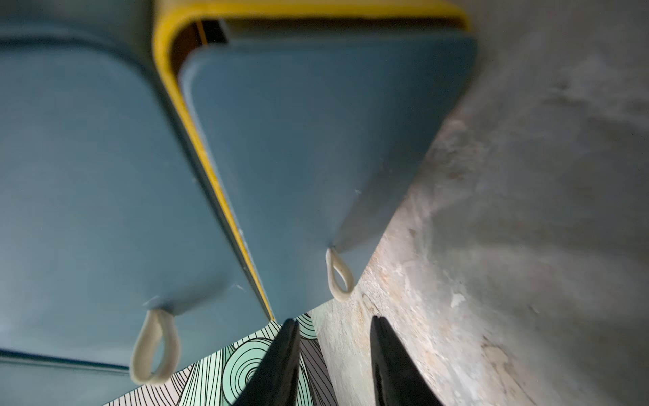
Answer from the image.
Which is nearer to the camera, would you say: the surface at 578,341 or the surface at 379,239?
surface at 578,341
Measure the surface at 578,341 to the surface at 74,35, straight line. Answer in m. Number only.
0.120
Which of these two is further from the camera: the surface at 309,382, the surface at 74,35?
surface at 309,382
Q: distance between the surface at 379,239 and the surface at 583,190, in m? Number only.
0.083
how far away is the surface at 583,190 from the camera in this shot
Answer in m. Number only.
0.051
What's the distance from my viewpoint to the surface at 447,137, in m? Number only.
0.077
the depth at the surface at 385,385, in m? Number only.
0.074
